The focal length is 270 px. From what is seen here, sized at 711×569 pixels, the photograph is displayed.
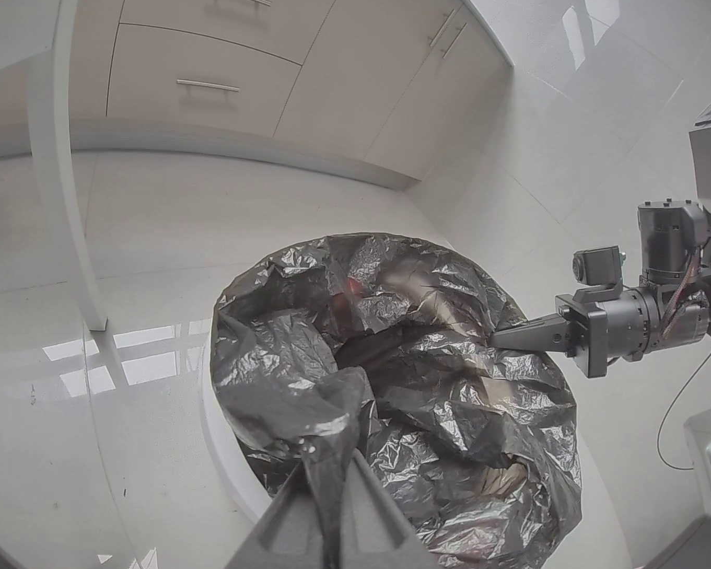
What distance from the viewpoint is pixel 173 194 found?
53.3 cm

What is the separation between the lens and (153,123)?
524 millimetres

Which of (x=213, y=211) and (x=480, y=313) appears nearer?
(x=480, y=313)

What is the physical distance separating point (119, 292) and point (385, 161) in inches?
40.18

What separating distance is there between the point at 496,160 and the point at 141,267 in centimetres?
123.9

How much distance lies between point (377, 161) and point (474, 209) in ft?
1.500

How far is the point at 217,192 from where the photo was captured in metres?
0.616

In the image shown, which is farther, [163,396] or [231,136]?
[231,136]

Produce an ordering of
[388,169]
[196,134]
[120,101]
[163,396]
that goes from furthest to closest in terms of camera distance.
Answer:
[388,169]
[196,134]
[120,101]
[163,396]

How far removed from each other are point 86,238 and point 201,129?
445 millimetres

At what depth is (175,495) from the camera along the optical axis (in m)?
0.211

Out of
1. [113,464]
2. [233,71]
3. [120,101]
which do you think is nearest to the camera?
[113,464]

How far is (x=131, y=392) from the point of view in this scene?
258 millimetres

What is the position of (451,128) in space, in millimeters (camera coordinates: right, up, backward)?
(422, 677, -1072)

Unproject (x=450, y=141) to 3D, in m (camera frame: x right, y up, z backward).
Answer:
(0.435, 0.648, -1.136)

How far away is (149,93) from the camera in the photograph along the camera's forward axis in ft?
1.451

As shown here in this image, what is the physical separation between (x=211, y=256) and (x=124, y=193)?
275 millimetres

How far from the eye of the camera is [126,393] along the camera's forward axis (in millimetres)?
254

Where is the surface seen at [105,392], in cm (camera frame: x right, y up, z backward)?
(-31.4, -13.2, -23.8)

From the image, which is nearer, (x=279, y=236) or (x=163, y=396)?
(x=163, y=396)

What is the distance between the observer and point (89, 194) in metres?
0.400

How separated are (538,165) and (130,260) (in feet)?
4.207

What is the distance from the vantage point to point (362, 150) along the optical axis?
95.6 centimetres
